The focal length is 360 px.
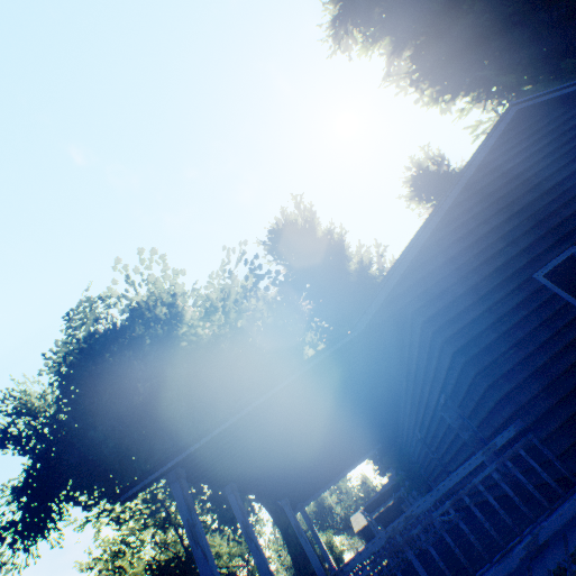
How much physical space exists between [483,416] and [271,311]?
15869 millimetres

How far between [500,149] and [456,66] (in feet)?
25.2

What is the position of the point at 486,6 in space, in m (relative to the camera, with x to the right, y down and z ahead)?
(6.92, -9.80, 12.06)

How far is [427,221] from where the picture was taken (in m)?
6.78

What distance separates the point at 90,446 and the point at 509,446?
81.9 feet

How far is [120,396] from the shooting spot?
22.8 metres

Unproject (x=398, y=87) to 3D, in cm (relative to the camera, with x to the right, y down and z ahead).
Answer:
(529, -965, 1683)

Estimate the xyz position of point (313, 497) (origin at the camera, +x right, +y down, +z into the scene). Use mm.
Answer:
(1048, 8365, 14660)

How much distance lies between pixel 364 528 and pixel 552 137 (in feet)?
201

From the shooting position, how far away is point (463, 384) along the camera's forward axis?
6.39 metres

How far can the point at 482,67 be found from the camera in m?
14.0

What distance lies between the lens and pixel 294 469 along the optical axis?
1037 cm

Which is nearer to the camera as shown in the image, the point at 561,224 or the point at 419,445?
the point at 561,224

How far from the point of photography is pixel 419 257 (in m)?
7.11

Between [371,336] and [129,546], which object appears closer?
[371,336]

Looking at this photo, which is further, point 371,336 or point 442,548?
point 442,548

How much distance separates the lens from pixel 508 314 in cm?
609

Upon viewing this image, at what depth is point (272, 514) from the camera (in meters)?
28.4

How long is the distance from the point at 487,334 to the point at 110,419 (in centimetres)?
2381

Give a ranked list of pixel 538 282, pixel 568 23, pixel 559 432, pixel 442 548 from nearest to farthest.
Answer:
pixel 559 432 → pixel 538 282 → pixel 442 548 → pixel 568 23

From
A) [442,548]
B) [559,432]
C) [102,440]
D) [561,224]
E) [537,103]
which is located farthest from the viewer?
[102,440]

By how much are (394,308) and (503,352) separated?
6.07 feet

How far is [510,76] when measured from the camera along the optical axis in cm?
1284
